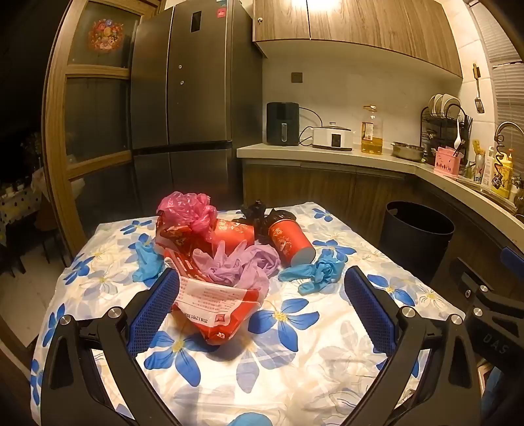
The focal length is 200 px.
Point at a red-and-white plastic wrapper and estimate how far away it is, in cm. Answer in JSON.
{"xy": [217, 309], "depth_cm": 20.8}
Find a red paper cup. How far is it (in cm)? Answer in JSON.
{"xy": [286, 234], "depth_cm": 36.9}
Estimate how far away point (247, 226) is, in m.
0.405
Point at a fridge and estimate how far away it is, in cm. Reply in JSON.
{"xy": [195, 102], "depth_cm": 87.3}
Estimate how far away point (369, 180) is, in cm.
94.1
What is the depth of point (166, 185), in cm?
111.1
